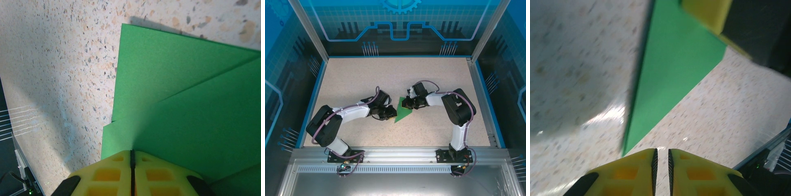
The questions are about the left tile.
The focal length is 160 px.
How far is the point at (113, 176) located from the paper @ (184, 98), in inches? Reply in plain English. Answer: Straight line: 1.8 inches.
Give me the depth of the point at (113, 176). [inches] Reply in plain English. Answer: About 2.8 inches.
depth of the point at (164, 64)
[inches] Reply in plain English. Answer: 2.6 inches or so.
